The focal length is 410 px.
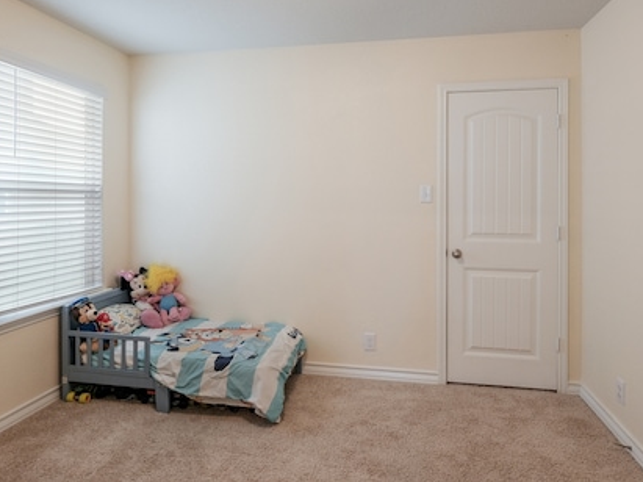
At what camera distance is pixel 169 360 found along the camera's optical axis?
2.53 metres

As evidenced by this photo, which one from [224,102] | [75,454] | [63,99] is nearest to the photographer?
[75,454]

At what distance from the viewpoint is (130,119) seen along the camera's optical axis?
3225mm

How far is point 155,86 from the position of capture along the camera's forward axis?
3153 mm

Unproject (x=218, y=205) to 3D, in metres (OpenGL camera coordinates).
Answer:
(-0.81, 0.29, -3.17)

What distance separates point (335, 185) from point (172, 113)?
4.70 ft

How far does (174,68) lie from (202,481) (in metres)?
2.79

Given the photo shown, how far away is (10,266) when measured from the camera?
7.66 ft

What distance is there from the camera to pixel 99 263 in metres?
3.02

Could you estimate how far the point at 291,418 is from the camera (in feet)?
8.21

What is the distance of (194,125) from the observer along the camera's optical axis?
10.3 feet

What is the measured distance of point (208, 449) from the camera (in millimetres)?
2188

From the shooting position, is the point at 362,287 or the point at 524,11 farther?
the point at 362,287

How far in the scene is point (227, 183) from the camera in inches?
123

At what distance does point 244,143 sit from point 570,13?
2324 mm

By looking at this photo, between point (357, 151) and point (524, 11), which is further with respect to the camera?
point (357, 151)

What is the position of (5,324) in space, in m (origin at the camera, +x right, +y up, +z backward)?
(-1.75, -0.45, -2.29)

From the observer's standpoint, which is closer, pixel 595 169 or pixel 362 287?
pixel 595 169

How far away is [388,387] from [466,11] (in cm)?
251

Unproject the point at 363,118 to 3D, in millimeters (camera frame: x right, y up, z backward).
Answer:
(309, 915, -2912)

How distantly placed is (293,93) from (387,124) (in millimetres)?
748

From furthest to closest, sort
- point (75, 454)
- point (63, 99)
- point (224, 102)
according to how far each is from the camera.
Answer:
point (224, 102)
point (63, 99)
point (75, 454)

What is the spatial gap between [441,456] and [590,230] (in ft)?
5.42
